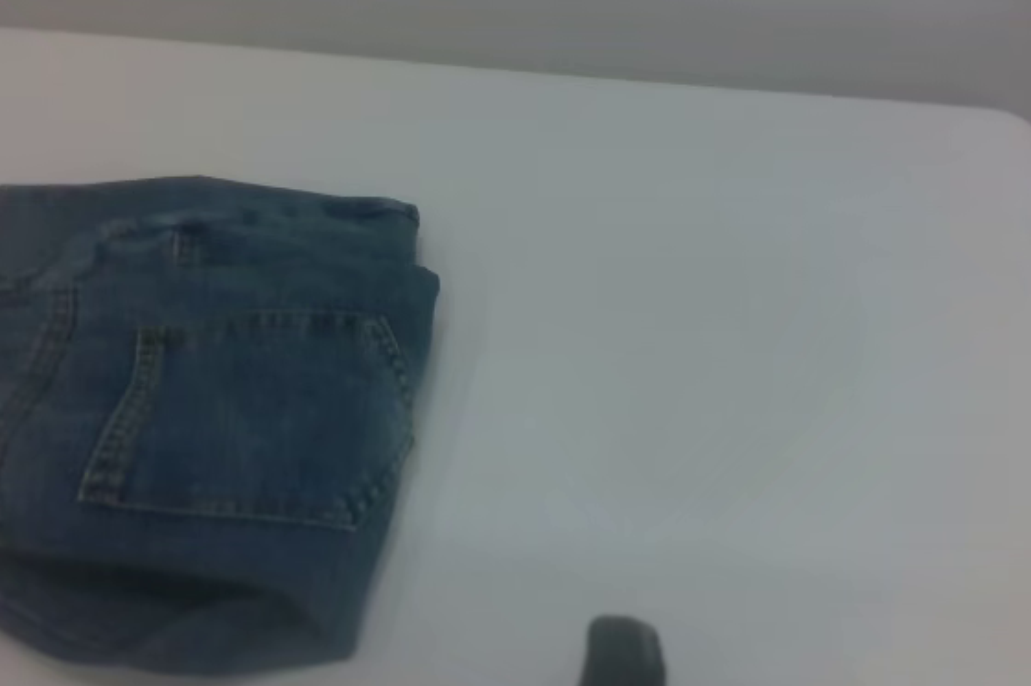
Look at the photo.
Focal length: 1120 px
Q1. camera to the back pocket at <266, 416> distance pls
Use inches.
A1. 19.8 inches

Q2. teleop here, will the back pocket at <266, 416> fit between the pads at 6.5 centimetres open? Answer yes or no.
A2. no

